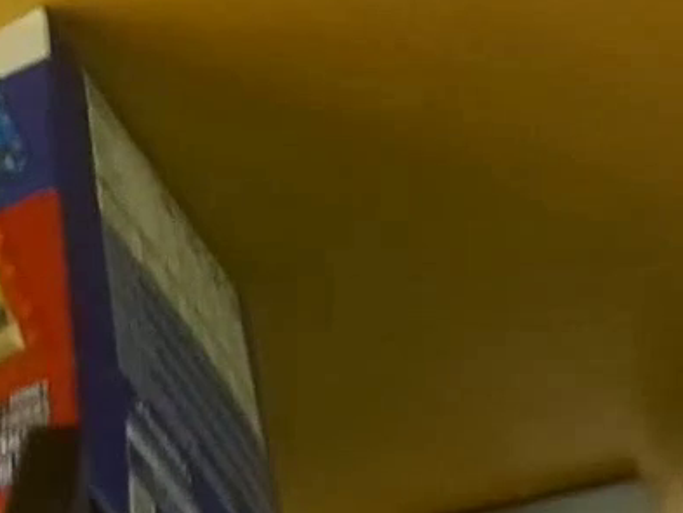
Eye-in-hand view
Am I right that pixel (x=327, y=425) is closer to the camera than pixel (x=23, y=19), or not? Format: JSON Answer: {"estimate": false}
Am I right that pixel (x=87, y=174) is closer to the camera than pixel (x=306, y=413), or not? Format: JSON Answer: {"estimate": true}
Am I right that pixel (x=596, y=437) is closer to the camera than pixel (x=438, y=230), or not? Format: JSON Answer: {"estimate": false}
How far does the camera sit from pixel (x=252, y=35)? Use centimetres. Format: JSON Answer: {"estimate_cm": 47.3}
